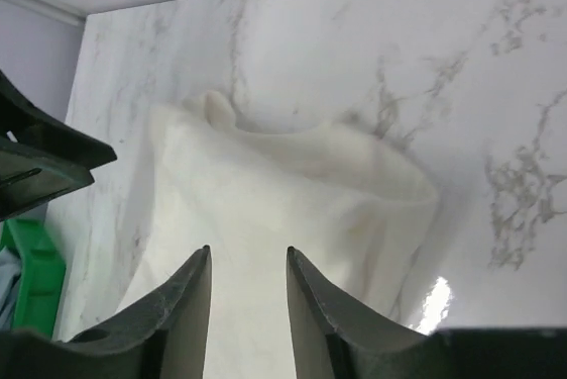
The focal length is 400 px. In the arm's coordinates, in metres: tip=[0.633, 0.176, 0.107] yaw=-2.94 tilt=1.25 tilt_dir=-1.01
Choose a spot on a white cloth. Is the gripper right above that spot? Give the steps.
White cloth: at (326, 190)
Going straight down, the gripper lands at: (368, 268)
Gap right in the image: about -0.010 m
Gap up in the image: about 0.041 m
Image right, in the arm's axes = (cos(yaw), sin(yaw)) = (cos(-2.94), sin(-2.94)) = (-0.980, -0.200)
Image up, in the arm's axes = (-sin(yaw), cos(yaw)) = (0.200, -0.980)
Move = gap right * image right + gap up * image up = -0.010 * (-0.980, -0.200) + 0.041 * (0.200, -0.980) = (0.018, -0.038) m
Goal = tip + move = (0.633, 0.176) + (0.018, -0.038) = (0.651, 0.138) m
Length of the move = sqrt(0.018^2 + (-0.038)^2) = 0.042 m
Lined up (within 0.02 m)? 0.042 >= 0.02, so no
